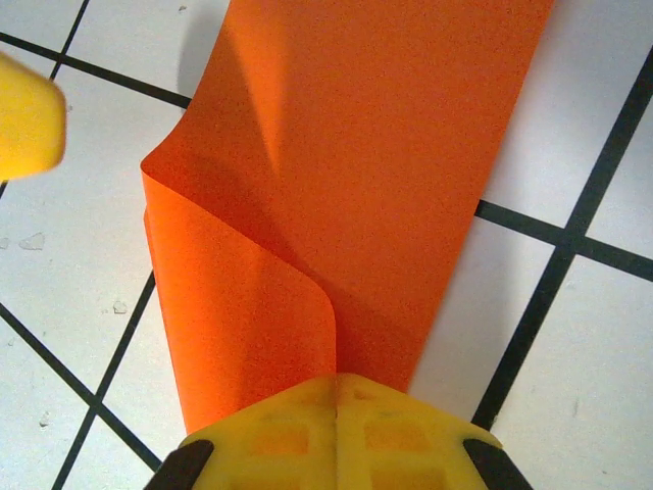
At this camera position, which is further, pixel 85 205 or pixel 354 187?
pixel 85 205

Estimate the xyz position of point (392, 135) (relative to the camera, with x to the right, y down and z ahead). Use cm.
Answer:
(1.6, -2.8, 10.0)

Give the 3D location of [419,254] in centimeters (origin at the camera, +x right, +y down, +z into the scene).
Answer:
(2.2, 0.1, 9.3)

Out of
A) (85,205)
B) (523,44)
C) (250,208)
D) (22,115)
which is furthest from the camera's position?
(85,205)

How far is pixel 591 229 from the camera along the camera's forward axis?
0.266 ft

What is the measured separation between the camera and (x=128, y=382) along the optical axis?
0.124m

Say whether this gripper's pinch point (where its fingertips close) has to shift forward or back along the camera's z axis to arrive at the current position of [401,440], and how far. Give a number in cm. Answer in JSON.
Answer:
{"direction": "back", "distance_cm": 2.2}

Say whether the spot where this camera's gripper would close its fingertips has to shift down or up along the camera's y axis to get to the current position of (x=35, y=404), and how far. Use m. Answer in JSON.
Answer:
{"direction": "down", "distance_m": 0.020}

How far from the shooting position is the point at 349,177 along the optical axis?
103 mm

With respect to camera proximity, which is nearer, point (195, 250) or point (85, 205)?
point (195, 250)

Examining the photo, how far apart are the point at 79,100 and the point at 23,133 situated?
4.24 inches

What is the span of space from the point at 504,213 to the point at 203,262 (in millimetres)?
80

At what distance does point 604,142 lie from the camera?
8.3 cm

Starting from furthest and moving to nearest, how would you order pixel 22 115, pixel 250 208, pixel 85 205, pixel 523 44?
1. pixel 85 205
2. pixel 250 208
3. pixel 523 44
4. pixel 22 115

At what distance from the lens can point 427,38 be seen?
10.0 cm

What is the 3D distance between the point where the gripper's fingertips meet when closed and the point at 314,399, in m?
0.017

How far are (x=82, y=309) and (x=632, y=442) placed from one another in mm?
155

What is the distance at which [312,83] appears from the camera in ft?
0.368

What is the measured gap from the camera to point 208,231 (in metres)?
0.117

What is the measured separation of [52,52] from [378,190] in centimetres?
16.5

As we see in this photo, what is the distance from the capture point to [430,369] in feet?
0.293

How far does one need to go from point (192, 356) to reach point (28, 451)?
0.080m

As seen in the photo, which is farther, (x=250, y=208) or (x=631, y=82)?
(x=250, y=208)

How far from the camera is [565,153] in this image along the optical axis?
0.085 meters

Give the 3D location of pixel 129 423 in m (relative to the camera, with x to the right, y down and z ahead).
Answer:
(-0.060, 0.053, 0.121)

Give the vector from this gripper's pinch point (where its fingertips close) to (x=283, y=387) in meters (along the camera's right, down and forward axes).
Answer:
(-0.013, 0.000, 0.007)

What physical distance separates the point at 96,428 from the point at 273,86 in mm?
119
